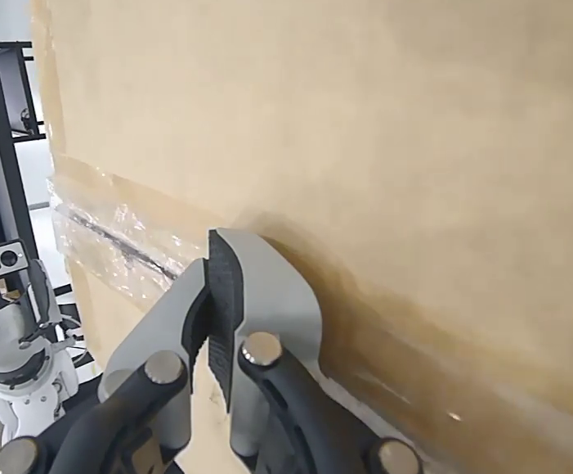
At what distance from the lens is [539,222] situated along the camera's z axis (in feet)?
0.256

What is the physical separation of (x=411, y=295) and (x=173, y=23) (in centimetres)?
11.2

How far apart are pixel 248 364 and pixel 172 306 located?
30 mm

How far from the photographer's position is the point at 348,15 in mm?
90

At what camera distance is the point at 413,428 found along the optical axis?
10.9 centimetres

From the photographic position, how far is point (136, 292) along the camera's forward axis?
194mm

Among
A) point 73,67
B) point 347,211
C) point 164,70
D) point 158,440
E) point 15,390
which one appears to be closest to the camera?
point 158,440

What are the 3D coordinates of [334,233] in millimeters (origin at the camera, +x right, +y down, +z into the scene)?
(12, 1, 109)

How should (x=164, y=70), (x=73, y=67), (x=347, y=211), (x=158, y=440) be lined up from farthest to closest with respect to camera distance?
(x=73, y=67) → (x=164, y=70) → (x=347, y=211) → (x=158, y=440)

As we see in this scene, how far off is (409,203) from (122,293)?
16.7 cm

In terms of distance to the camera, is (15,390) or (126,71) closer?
(126,71)

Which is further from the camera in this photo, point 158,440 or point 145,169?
point 145,169

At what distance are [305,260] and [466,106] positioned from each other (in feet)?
0.193

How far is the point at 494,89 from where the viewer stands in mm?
76

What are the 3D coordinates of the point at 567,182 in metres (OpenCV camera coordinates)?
(0.048, -0.008, 0.073)

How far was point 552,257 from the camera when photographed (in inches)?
3.08

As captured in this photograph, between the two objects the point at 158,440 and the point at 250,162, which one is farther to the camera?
the point at 250,162

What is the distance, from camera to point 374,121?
9.4cm

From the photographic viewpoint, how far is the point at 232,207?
13.4 centimetres

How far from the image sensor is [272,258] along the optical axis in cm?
10.6

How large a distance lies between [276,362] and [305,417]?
0.014 meters

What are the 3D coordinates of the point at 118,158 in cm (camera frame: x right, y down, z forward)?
(-7.8, -3.3, 17.4)

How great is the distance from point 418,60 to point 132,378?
87 mm
